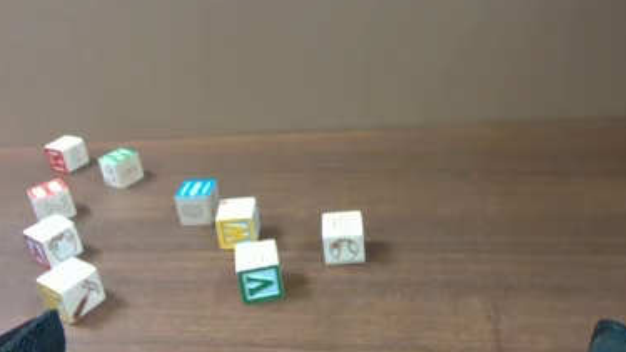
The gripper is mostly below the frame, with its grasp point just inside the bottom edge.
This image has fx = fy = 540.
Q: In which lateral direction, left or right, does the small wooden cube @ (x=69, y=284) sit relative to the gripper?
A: left
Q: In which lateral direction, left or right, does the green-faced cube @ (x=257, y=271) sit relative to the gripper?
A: left
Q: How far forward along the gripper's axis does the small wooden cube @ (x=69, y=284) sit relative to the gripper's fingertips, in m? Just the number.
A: 0.223
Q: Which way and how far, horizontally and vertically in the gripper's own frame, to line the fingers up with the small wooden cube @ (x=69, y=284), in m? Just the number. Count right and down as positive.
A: [-0.176, 0.167]
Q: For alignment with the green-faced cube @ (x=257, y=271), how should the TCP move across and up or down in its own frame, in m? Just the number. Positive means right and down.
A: [-0.048, 0.159]
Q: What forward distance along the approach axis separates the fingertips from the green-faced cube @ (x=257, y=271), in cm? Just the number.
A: 22.8
